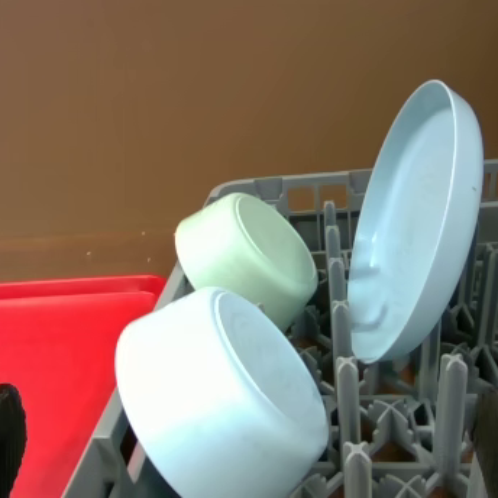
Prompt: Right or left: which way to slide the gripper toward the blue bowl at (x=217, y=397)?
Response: left

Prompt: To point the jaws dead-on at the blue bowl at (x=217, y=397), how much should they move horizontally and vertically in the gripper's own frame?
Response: 13 mm to the left, then 65 mm down

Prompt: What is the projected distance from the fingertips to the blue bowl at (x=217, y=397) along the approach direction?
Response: 71 mm

